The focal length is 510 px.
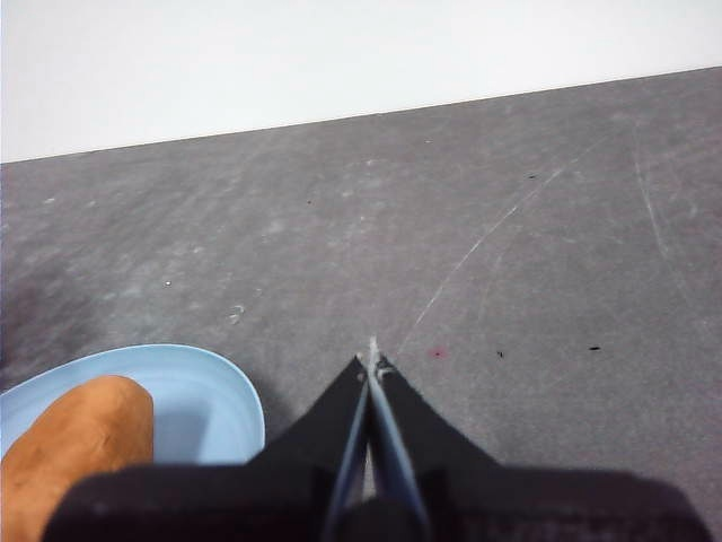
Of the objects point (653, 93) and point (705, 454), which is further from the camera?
point (653, 93)

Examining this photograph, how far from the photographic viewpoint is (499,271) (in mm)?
370

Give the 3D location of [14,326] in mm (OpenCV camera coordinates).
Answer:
(-289, 47, 414)

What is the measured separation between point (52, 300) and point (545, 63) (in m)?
0.64

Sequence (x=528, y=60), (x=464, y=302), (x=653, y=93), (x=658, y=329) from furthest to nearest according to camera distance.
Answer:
(x=528, y=60) → (x=653, y=93) → (x=464, y=302) → (x=658, y=329)

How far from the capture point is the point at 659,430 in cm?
24.2

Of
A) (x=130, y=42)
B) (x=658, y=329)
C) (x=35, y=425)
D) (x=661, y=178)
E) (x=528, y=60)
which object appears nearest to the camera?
(x=35, y=425)

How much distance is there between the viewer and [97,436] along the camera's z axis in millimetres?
220

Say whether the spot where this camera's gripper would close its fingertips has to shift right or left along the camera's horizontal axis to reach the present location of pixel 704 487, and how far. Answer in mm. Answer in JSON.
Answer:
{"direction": "right", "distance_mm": 143}

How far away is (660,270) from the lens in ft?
1.11

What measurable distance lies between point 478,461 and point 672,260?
0.33 meters

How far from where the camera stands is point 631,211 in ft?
1.33

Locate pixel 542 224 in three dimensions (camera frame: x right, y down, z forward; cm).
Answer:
(14.0, -3.7, 41.4)

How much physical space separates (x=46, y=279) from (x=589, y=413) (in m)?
0.47

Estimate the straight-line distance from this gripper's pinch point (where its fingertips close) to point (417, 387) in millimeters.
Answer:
164

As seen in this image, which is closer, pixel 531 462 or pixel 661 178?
pixel 531 462

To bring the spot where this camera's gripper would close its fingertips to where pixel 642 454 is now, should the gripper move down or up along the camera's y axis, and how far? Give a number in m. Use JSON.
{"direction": "down", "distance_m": 0.059}

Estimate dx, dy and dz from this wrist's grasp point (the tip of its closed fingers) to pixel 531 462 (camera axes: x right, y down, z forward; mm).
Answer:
(76, 65, 107)

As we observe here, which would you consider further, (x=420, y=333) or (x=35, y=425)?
(x=420, y=333)

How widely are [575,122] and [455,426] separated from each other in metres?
0.46

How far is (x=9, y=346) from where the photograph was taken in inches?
15.42

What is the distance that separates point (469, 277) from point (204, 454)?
0.21m

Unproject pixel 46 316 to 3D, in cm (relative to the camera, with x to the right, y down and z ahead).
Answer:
(-26.6, 3.9, 42.0)

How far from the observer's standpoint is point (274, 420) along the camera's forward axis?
28.8 cm

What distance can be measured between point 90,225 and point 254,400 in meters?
0.41

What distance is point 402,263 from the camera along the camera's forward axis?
401 mm

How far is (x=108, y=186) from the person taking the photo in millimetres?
670
